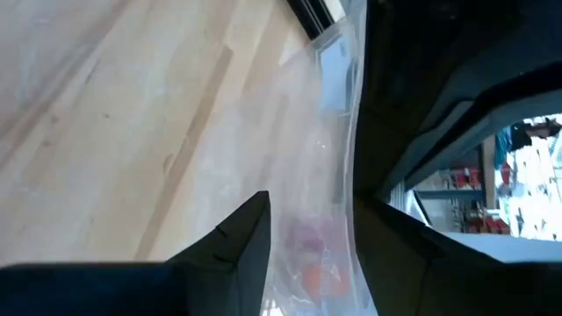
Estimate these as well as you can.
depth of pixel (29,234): 163 mm
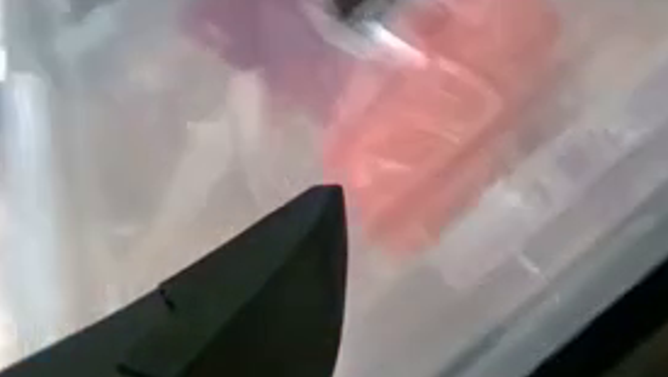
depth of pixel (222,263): 84 mm
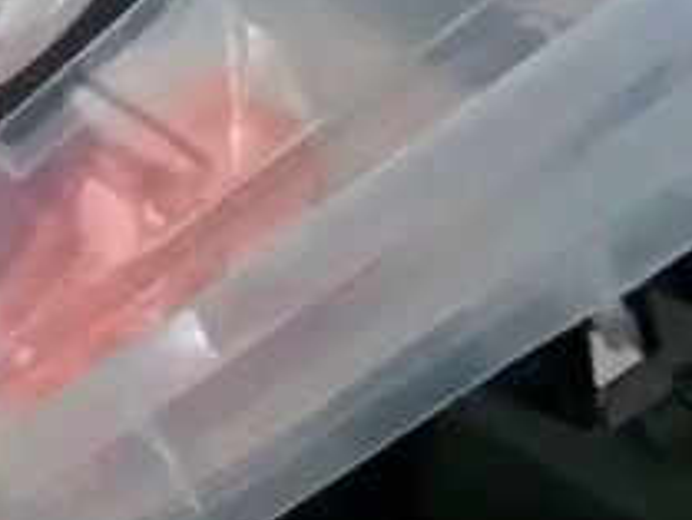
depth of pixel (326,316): 128 mm
